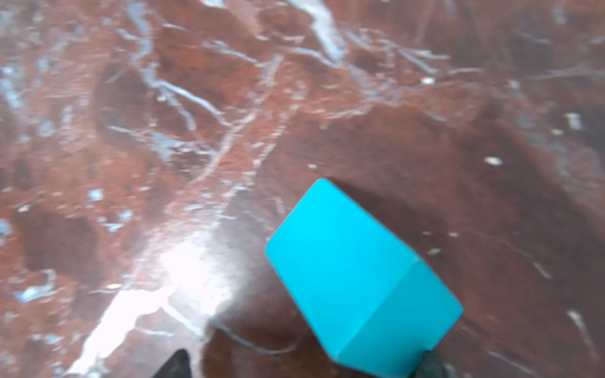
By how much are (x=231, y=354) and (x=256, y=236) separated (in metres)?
0.037

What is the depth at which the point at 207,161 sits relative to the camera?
0.350ft

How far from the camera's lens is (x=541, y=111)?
9.7 centimetres

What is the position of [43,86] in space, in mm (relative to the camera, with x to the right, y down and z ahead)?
(-94, -35, 113)

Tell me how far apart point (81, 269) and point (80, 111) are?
0.172ft

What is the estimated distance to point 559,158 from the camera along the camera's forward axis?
0.316 feet

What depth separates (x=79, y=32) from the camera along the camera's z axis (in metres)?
0.112

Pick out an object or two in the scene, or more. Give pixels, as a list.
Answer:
- teal block (357, 280)

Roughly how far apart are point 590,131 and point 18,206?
7.55 inches

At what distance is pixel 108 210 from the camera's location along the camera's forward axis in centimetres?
11.0

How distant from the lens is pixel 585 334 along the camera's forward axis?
95 millimetres

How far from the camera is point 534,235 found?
9.6 centimetres

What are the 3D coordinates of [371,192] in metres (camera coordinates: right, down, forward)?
(0.022, 0.001, 0.101)

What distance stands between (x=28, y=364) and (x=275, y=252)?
100mm

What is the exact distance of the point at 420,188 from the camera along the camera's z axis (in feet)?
0.328
